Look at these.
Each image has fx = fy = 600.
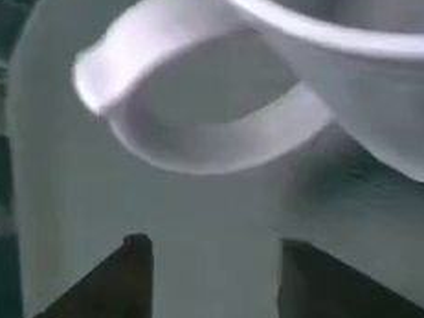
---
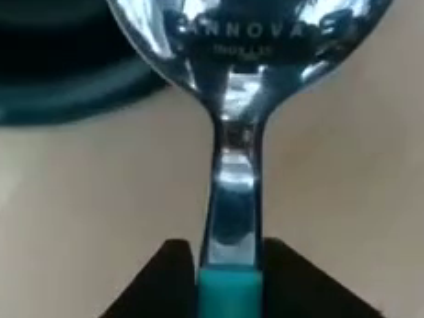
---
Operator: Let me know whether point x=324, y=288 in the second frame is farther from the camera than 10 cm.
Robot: Nope.
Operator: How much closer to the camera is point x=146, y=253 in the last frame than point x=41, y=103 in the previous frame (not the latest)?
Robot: 6.2 cm.
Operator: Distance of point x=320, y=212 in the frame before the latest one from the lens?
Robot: 16.5 cm.
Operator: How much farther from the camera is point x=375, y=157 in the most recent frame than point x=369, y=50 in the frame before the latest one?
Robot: 7.4 cm.
